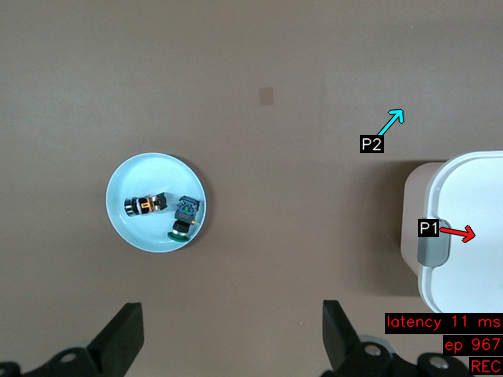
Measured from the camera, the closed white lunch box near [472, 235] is 40.1 centimetres away.
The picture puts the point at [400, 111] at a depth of 51.9 centimetres.
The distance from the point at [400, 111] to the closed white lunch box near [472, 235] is 23.4 centimetres.
